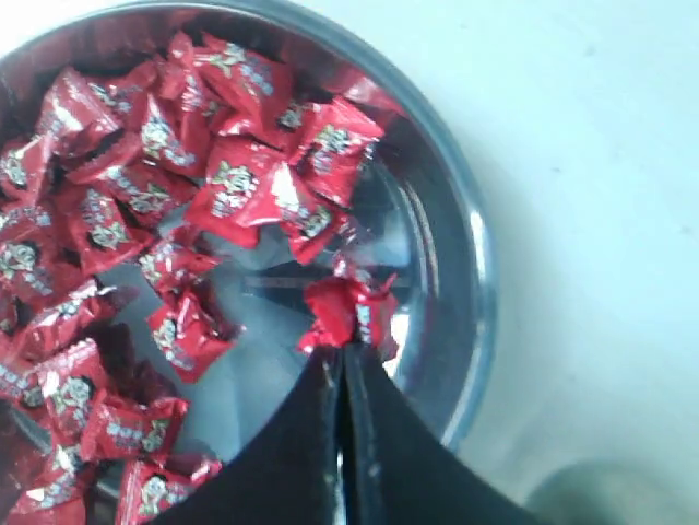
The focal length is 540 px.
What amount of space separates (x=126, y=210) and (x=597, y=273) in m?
0.200

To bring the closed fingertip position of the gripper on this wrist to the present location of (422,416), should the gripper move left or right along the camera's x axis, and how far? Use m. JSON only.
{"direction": "right", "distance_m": 0.030}

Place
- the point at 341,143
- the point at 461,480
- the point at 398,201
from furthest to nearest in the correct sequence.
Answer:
the point at 398,201 → the point at 341,143 → the point at 461,480

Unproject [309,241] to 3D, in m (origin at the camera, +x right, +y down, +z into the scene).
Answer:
(-0.015, 0.000, 0.216)

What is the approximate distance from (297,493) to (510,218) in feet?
0.622

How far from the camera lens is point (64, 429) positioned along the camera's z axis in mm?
216

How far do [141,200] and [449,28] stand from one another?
144 mm

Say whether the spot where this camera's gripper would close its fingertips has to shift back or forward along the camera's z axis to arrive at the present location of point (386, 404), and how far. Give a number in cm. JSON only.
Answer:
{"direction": "back", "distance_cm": 3.0}

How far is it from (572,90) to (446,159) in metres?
0.081

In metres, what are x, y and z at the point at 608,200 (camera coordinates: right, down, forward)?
(0.112, -0.017, 0.233)

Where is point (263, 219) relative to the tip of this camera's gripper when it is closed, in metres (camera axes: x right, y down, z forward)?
(-0.032, -0.040, 0.087)

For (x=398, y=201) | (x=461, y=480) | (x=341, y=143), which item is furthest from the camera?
(x=398, y=201)

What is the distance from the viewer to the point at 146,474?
23.0 cm

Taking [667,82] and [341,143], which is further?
[667,82]

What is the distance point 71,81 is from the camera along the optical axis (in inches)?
7.95

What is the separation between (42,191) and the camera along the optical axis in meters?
0.201

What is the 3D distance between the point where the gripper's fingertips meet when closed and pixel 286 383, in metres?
0.123

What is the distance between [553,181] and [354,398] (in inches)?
6.82

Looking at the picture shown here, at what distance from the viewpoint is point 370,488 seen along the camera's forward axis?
2.62 inches

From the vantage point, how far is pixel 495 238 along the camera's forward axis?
234mm

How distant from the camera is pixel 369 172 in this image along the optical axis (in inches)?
8.94

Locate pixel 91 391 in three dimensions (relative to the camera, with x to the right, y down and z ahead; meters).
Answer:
(-0.102, 0.060, 0.216)

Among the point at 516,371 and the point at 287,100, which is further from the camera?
the point at 516,371

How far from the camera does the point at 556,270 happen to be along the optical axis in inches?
9.26

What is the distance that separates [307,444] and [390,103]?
14.2cm

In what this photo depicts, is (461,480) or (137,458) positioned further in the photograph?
(137,458)

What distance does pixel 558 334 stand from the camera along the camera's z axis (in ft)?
0.778
